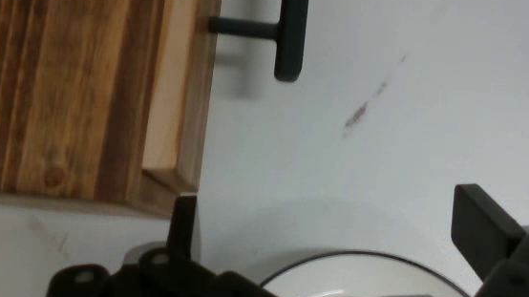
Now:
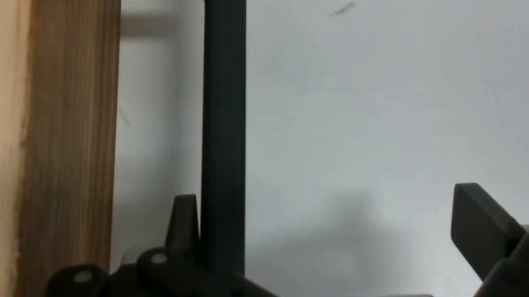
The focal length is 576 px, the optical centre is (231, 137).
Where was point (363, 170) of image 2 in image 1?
out of view
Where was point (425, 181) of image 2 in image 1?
out of view
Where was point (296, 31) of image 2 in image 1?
out of view
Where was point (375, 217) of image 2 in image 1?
out of view
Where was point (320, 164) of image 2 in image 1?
out of view
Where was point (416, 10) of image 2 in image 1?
out of view
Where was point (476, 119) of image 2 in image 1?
out of view
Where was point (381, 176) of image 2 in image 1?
out of view
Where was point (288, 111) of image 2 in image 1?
out of view
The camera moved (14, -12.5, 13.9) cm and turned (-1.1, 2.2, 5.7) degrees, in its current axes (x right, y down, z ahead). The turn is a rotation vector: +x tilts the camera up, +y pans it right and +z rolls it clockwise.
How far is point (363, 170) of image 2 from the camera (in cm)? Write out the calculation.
In image 1: out of view, so can't triangulate
Depth by eye: about 25.6 cm
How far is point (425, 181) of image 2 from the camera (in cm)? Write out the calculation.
In image 1: out of view, so can't triangulate
Depth by eye: about 25.5 cm
